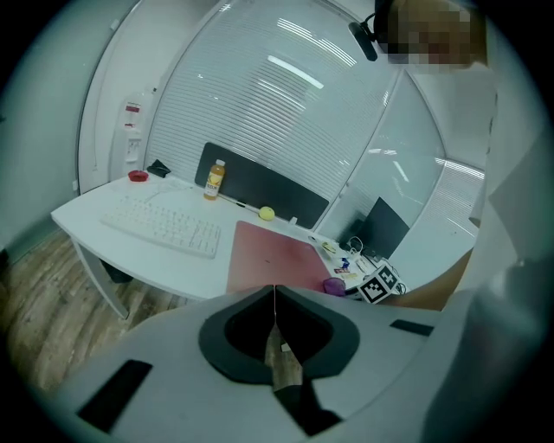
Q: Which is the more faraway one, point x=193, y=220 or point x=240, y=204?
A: point x=240, y=204
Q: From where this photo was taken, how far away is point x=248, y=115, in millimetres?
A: approximately 546 mm
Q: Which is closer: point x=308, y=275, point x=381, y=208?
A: point x=308, y=275
